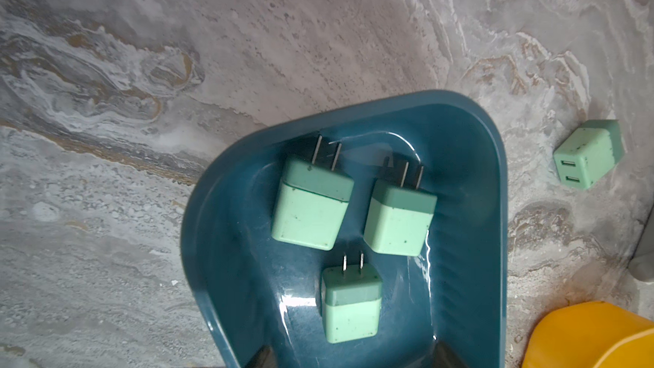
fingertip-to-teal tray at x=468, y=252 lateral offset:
Right by 0.079 meters
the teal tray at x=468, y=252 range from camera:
0.176 meters
